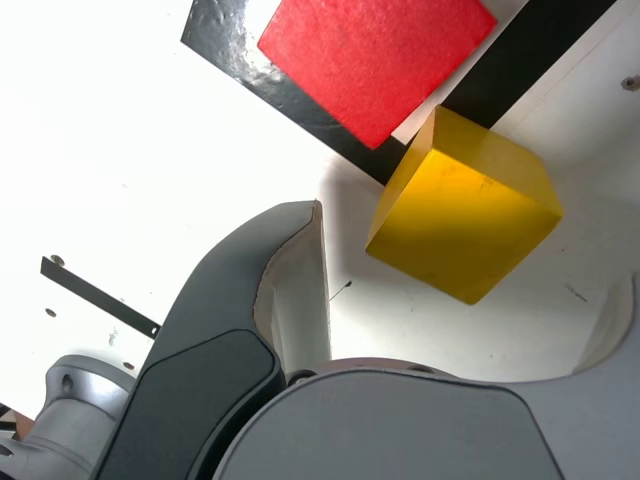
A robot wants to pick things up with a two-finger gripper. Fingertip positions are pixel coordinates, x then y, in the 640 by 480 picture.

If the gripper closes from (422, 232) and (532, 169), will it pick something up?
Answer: No

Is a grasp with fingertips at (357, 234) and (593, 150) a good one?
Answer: Yes

